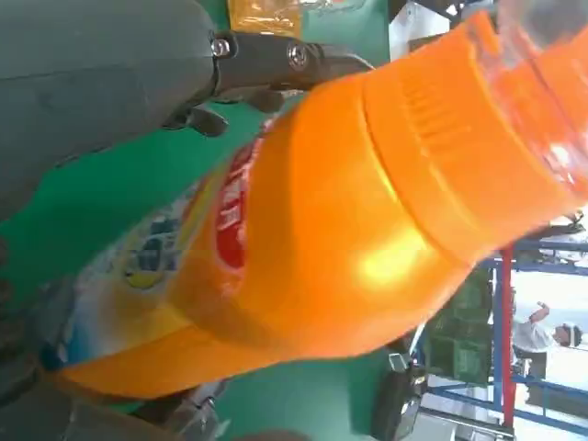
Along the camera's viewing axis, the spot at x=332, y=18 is 22 inches out.
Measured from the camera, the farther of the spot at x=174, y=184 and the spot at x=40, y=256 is the spot at x=174, y=184.
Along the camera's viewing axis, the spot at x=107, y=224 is 11 inches out.
